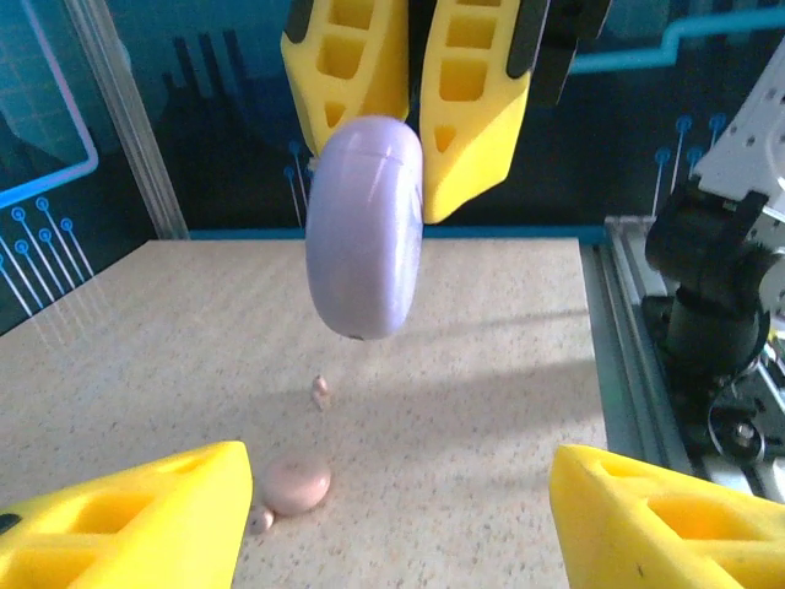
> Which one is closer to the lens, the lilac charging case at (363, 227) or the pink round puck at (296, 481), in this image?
the lilac charging case
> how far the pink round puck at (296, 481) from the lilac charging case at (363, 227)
286 mm
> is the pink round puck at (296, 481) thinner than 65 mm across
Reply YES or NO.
YES
